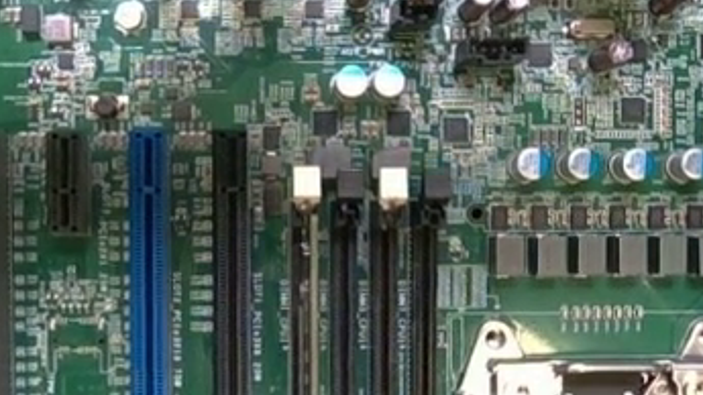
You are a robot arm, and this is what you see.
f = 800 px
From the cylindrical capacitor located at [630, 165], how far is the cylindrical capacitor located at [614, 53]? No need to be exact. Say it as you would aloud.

Three centimetres.

